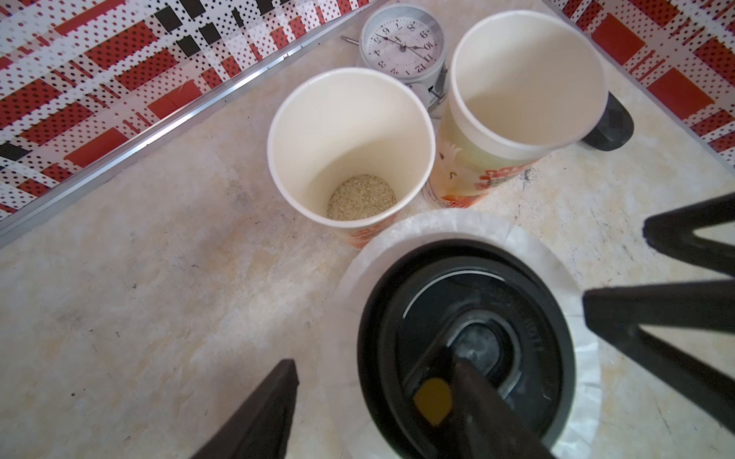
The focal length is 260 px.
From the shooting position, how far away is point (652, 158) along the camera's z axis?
12.66 inches

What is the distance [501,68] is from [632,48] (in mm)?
391

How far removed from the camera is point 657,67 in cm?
37.6

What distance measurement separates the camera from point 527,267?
0.113 m

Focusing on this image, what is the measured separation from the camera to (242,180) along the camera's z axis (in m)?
0.317

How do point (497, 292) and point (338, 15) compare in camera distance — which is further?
point (338, 15)

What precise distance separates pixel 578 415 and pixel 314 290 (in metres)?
0.233

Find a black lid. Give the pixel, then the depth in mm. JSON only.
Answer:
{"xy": [465, 337], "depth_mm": 98}

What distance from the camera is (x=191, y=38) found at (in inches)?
12.64

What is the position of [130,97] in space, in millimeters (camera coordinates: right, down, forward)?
(-306, -154, 328)

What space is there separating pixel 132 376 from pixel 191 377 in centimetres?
6.1

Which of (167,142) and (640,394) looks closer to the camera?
(640,394)

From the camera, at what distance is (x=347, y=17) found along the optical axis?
1.288ft

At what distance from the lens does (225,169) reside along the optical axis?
1.052 ft

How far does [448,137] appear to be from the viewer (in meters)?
0.180

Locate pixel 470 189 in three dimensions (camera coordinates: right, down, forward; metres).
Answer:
(0.081, -0.029, 0.213)

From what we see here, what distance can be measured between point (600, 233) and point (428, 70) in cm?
26.6

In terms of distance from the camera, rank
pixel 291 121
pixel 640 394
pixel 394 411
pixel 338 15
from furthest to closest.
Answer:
pixel 338 15 > pixel 640 394 > pixel 291 121 > pixel 394 411

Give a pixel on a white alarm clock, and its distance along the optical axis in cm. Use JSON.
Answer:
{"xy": [401, 43], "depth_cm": 30.4}
